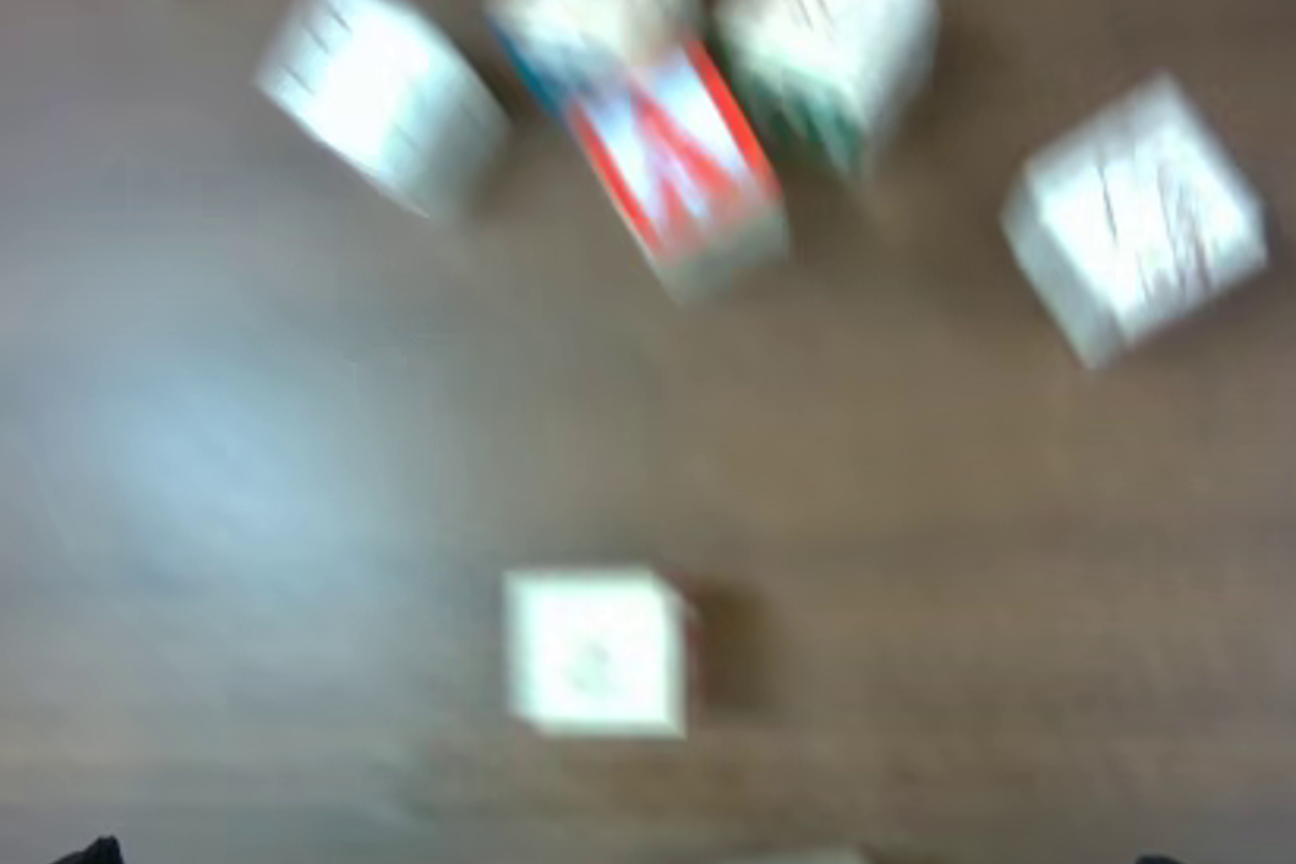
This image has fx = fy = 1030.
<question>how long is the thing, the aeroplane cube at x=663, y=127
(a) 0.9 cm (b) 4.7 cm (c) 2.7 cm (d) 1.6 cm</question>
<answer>b</answer>
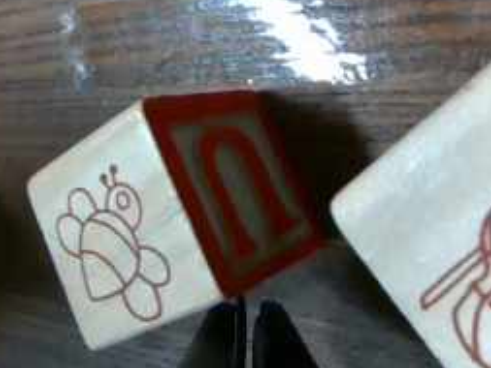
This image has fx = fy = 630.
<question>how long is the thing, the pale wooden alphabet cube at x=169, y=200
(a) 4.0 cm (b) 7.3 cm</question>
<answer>a</answer>
